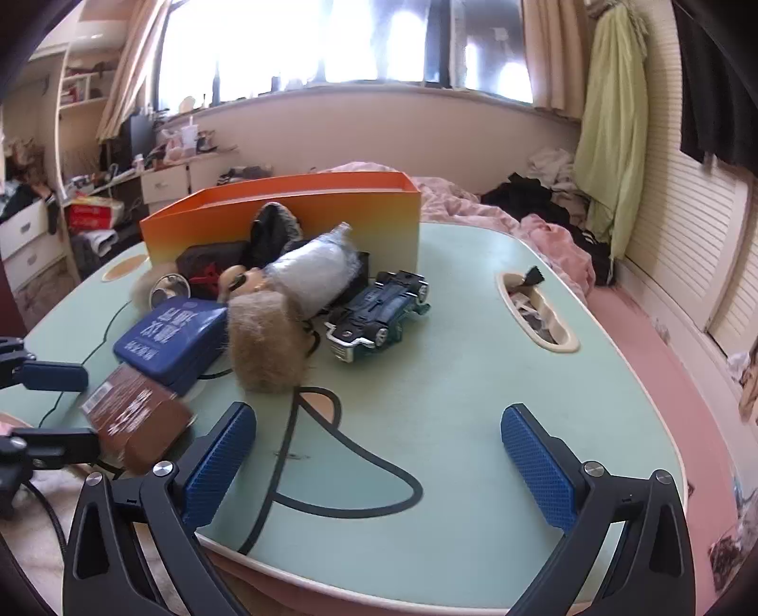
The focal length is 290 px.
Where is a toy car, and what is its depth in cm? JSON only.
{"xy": [379, 312], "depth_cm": 14.6}
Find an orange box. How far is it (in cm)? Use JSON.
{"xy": [339, 207], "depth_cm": 18.9}
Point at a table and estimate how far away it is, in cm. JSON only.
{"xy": [450, 403], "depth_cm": 12.8}
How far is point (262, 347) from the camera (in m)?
0.12
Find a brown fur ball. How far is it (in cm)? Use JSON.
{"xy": [266, 345], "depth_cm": 11.6}
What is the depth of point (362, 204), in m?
0.19
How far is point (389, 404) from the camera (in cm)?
12.8
